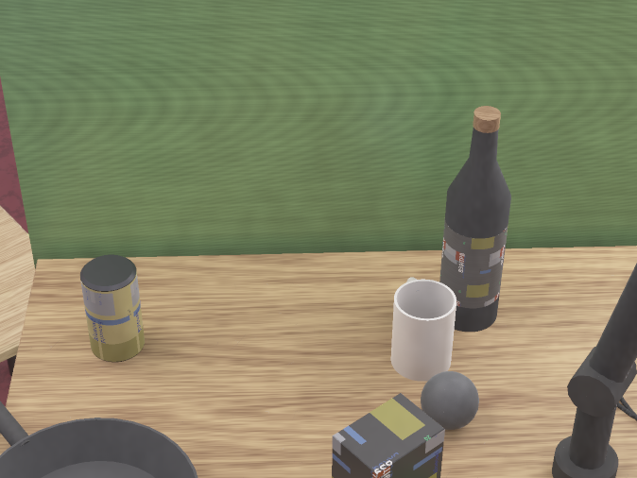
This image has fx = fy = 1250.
- Find the distance between the spot at pixel [604, 205] and the camera. Round it. Don't use digits.
- one hundred sixty-eight centimetres
- depth from camera for the ball seen at [450, 400]
Round it. Don't use digits.
- one hundred thirty-nine centimetres
- Depth of the bottle seen at [476, 228] from the viewer? Round it. Don't use digits.
- one hundred forty-six centimetres
